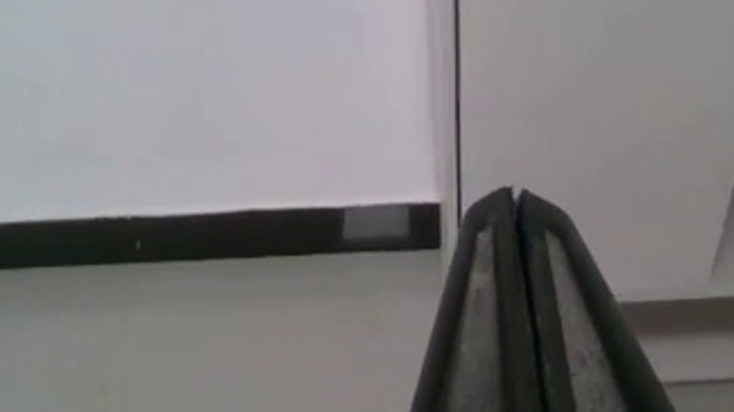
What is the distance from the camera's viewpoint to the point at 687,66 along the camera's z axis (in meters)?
0.509

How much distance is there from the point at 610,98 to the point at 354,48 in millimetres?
309

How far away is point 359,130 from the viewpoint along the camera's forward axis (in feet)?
2.638

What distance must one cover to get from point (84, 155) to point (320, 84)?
265mm

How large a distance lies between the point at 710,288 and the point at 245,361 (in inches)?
18.48

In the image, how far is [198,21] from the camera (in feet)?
2.449

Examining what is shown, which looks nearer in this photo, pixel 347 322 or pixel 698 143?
pixel 698 143

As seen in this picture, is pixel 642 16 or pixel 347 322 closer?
pixel 642 16

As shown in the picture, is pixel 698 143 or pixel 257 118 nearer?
pixel 698 143

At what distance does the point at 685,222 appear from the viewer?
0.591 metres

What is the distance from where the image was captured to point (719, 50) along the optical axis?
1.648 feet

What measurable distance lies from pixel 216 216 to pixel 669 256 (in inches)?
19.41

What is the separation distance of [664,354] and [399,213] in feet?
1.086

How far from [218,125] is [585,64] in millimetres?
427

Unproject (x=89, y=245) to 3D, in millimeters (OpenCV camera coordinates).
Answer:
(-311, 47, 871)

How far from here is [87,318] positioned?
2.741 ft

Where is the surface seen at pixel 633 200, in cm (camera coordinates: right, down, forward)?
(21.6, -0.5, 57.7)

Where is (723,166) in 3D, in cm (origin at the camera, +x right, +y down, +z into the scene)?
(28.4, -3.2, 55.8)

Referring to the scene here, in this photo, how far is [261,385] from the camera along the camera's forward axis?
29.67 inches

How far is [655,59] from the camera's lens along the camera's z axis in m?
0.506

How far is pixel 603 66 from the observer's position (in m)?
0.509
